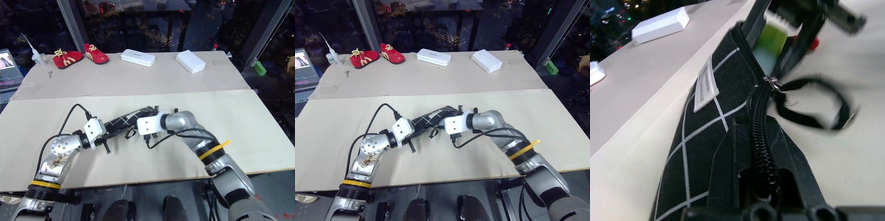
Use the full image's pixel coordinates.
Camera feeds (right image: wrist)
depth of the zip slider near (772, 83) (mm) = 106
less depth (the spot at pixel (820, 12) vs the spot at pixel (697, 84)) = spot at pixel (820, 12)
depth reading for the spot at pixel (754, 17) (mm) = 131
distance between the spot at pixel (697, 84) and the zip slider near (772, 83) (mm) = 84
3D dist the spot at pixel (759, 100) to the spot at pixel (835, 200) (mm) = 96
